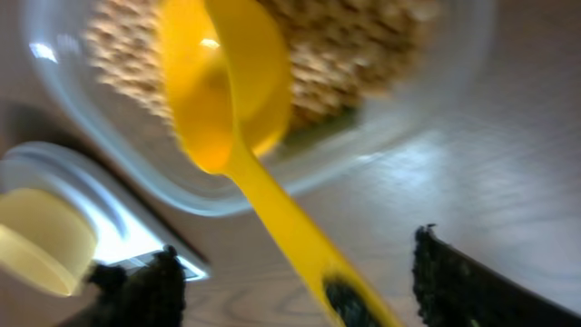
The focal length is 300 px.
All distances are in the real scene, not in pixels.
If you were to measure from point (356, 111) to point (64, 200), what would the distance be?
0.290 metres

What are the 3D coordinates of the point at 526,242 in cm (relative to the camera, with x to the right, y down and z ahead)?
(15.2, 5.1, 18.6)

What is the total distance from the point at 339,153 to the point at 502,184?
0.123 meters

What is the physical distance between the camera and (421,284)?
3.10 inches

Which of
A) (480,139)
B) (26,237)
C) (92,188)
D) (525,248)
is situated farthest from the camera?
(92,188)

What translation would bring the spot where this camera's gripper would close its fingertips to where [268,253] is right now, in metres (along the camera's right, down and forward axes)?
(-0.019, 0.055, 0.193)

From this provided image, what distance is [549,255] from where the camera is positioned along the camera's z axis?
18.7cm

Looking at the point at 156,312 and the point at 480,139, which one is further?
the point at 480,139

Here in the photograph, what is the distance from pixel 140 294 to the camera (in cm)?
7.3

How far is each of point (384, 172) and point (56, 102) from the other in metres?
0.281

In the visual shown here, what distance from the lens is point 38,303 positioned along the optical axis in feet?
2.441

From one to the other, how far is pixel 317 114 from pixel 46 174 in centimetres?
26.7

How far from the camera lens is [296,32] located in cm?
11.1

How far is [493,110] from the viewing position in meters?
0.148

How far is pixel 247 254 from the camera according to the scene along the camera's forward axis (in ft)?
0.987

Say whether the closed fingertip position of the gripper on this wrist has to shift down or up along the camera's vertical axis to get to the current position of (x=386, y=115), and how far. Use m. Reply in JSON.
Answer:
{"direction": "up", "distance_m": 0.051}

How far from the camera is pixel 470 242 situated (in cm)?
20.1

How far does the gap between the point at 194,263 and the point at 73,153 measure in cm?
16.2

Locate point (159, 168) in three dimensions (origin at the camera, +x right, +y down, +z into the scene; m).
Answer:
(-0.068, 0.004, 0.155)

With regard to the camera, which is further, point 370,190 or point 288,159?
point 370,190

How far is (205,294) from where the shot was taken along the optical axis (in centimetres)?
39.0

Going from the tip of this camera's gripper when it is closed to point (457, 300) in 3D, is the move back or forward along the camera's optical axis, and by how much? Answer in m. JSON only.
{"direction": "back", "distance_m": 0.032}

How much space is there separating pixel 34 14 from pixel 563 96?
1.070 ft

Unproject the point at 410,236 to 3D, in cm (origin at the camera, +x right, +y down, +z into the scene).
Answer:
(9.0, 5.5, 21.6)

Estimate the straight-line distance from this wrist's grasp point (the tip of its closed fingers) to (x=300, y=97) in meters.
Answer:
0.070

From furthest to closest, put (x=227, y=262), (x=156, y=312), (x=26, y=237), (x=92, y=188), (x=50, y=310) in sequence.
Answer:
(x=50, y=310), (x=227, y=262), (x=92, y=188), (x=26, y=237), (x=156, y=312)

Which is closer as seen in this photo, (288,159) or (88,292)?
(288,159)
